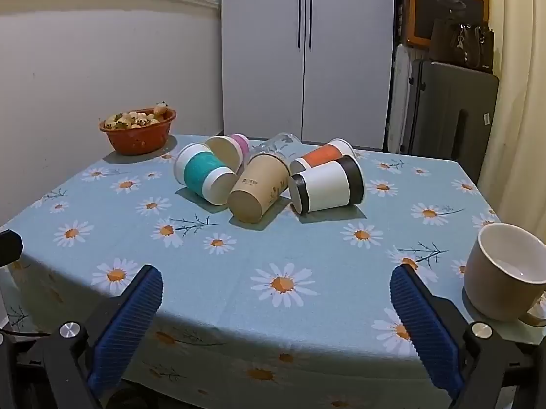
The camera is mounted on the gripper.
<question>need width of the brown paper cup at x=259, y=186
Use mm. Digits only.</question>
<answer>58</answer>
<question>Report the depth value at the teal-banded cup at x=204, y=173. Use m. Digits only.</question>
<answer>0.42</answer>
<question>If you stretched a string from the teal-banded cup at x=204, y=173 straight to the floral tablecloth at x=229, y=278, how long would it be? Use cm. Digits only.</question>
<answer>17</answer>
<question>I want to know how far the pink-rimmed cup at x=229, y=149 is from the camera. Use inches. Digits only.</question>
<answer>19</answer>
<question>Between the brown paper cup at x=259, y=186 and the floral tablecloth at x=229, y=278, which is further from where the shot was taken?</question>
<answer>brown paper cup</answer>
